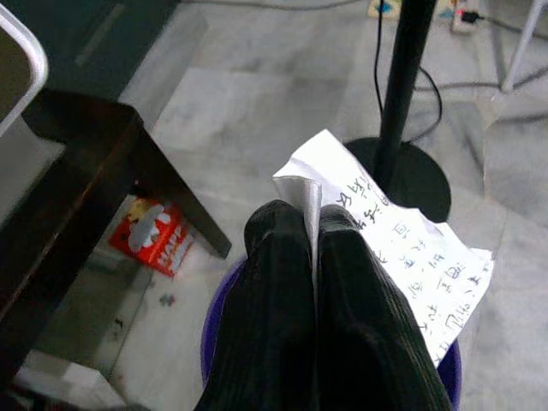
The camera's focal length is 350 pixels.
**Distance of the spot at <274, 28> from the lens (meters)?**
~1.044 m

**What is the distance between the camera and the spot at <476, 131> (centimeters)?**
~79.4 cm

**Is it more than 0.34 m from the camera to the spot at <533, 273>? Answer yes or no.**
yes

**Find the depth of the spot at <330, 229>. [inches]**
~3.0 in

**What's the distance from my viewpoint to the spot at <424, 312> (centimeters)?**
~11.8 cm

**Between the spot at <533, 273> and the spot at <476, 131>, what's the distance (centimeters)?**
~32.7 cm

